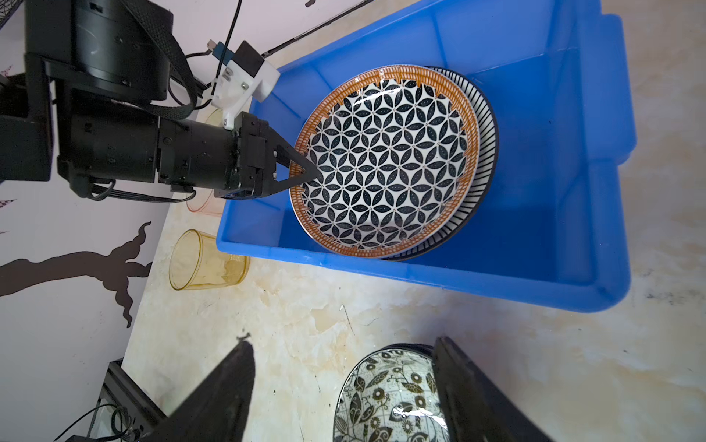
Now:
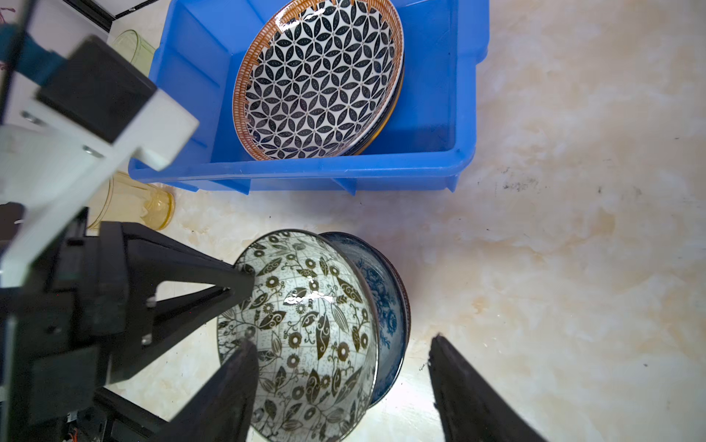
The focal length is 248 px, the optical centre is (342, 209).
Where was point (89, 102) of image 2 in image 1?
moved
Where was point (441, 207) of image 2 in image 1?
[550, 309]
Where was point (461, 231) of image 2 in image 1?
[583, 346]
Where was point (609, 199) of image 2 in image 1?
out of view
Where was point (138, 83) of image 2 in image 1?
moved
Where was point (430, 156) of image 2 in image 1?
[558, 288]
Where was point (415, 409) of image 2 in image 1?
out of view
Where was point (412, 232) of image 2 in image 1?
[510, 334]
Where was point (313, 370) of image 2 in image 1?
out of view
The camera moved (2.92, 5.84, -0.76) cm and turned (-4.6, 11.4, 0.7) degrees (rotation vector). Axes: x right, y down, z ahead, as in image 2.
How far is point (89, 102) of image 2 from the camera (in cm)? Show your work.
In image 1: it moved, so can't triangulate
Estimated depth ≈ 10.4 cm
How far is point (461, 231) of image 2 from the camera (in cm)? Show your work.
In image 1: (583, 346)
Lens distortion: small, but non-square pixels can throw off triangulation
Estimated depth ≈ 23.3 cm
